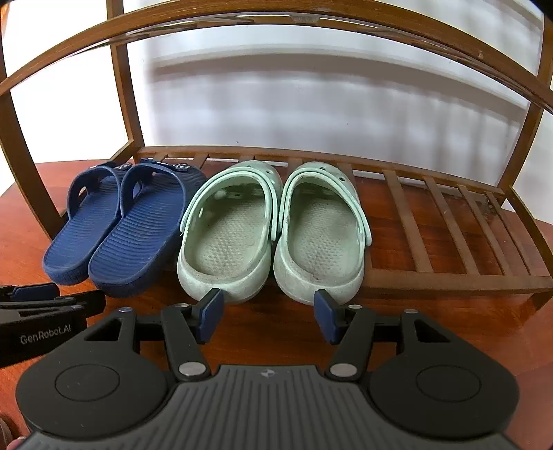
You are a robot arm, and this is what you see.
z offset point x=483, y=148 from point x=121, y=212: 3.2 inches
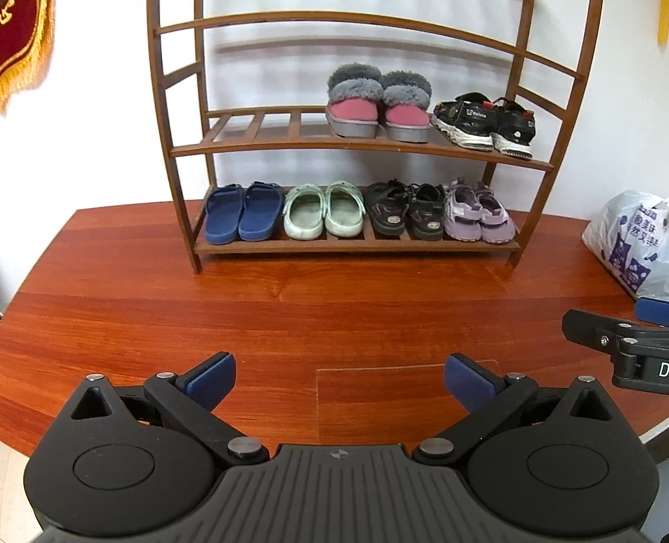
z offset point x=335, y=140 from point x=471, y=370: 13.7 inches
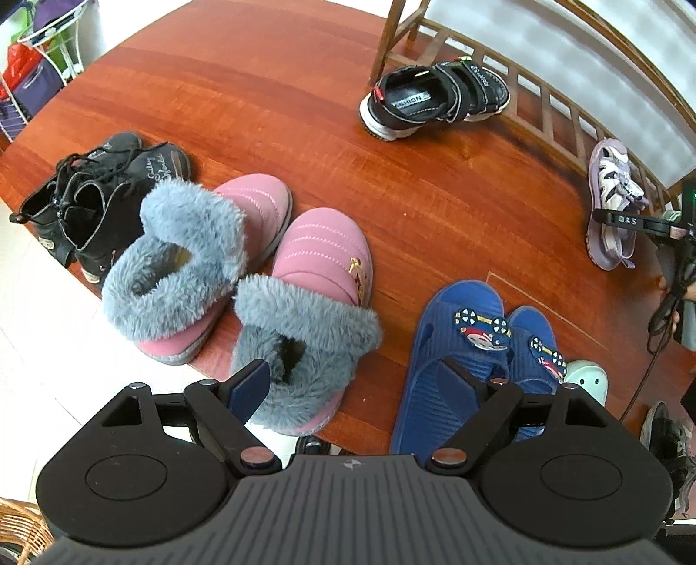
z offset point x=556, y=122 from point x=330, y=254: 10.1 inches
